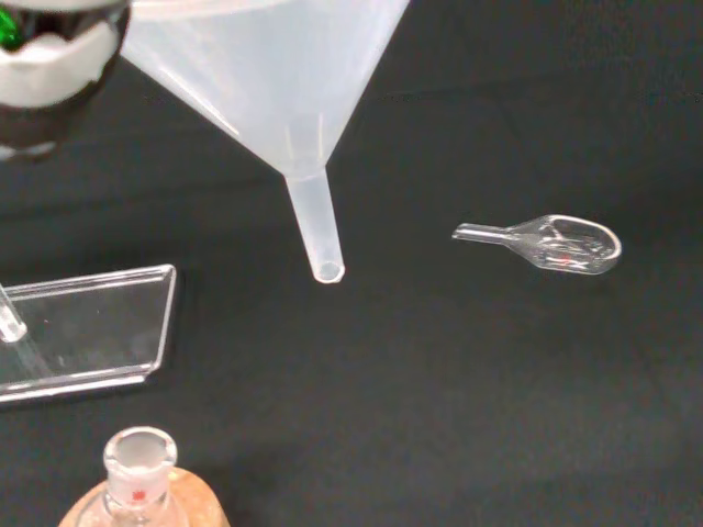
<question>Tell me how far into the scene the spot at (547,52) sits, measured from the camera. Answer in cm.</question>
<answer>About 69.1 centimetres from the camera.</answer>
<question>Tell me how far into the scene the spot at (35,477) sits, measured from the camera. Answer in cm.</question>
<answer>About 36.8 centimetres from the camera.</answer>
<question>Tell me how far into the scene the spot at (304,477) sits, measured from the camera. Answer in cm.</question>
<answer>About 35.2 centimetres from the camera.</answer>
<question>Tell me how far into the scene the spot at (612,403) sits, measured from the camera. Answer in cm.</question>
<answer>About 36.9 centimetres from the camera.</answer>
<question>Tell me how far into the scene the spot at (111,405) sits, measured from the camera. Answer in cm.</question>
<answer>About 39.9 centimetres from the camera.</answer>
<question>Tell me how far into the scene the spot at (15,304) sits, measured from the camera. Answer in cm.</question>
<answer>About 47.1 centimetres from the camera.</answer>
